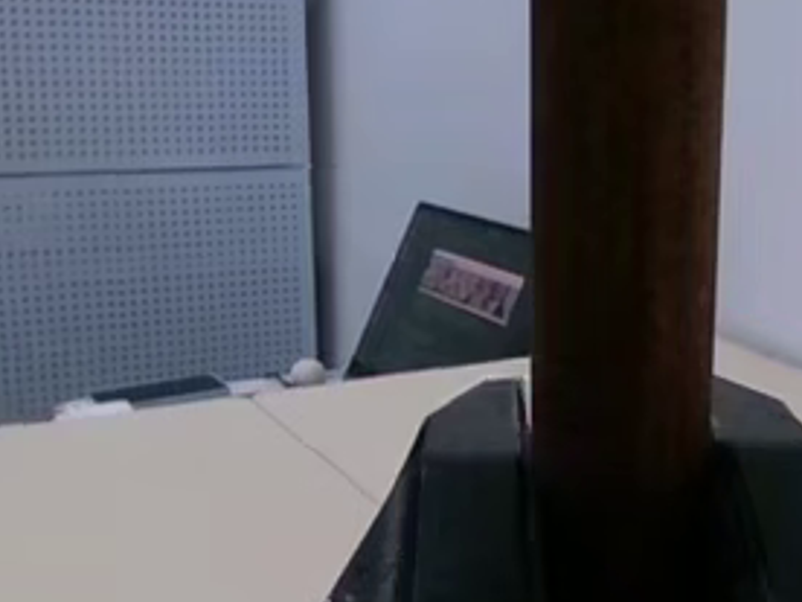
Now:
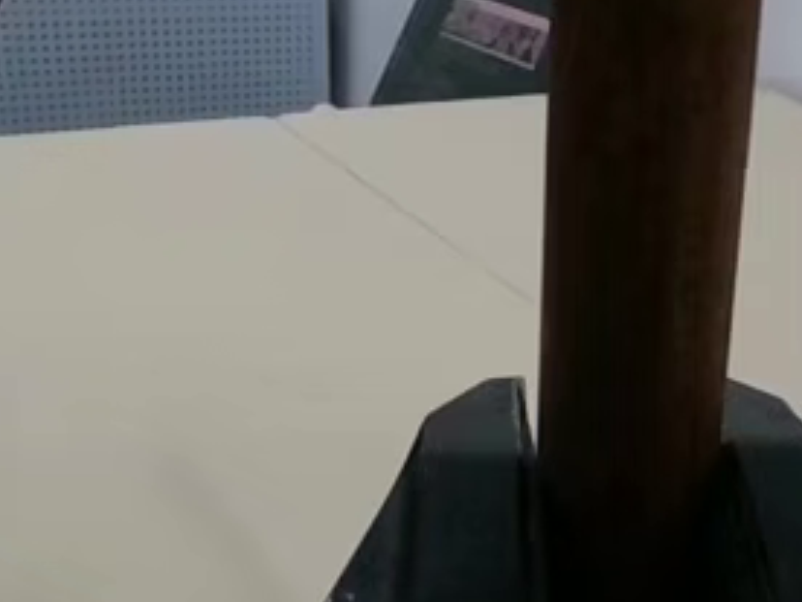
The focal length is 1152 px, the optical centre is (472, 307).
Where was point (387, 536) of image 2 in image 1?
on the gripper
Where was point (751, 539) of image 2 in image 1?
on the gripper
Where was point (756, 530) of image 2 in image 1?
on the gripper
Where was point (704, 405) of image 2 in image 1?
on the gripper
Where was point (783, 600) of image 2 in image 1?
on the gripper
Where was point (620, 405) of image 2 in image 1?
on the gripper
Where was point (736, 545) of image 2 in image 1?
on the gripper
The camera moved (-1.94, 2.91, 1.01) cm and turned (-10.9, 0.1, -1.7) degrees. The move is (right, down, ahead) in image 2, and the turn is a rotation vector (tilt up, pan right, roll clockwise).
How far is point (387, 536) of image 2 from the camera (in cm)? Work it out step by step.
Same point in image 1: it moves with the camera, so can't triangulate
Estimated depth ~ 7.2 cm
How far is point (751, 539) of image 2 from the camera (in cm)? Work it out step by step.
Same point in image 1: it moves with the camera, so can't triangulate
Estimated depth ~ 7.0 cm
